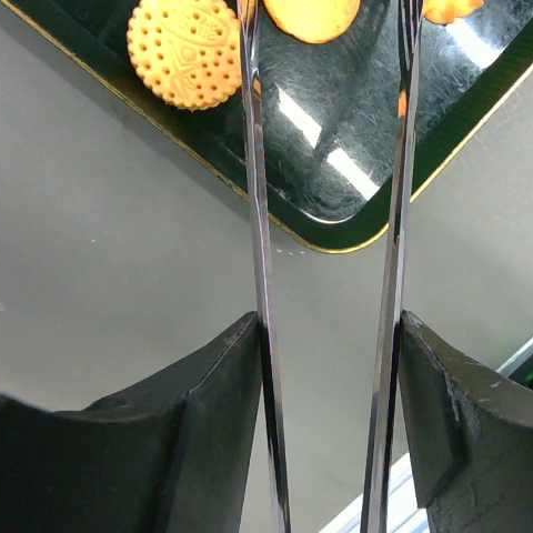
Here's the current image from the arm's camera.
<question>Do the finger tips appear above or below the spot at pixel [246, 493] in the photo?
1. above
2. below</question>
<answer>1</answer>
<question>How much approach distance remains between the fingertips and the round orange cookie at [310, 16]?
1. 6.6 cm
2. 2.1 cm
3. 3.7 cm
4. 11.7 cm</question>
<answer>4</answer>
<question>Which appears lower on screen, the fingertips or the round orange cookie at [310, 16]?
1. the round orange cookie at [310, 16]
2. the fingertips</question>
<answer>2</answer>
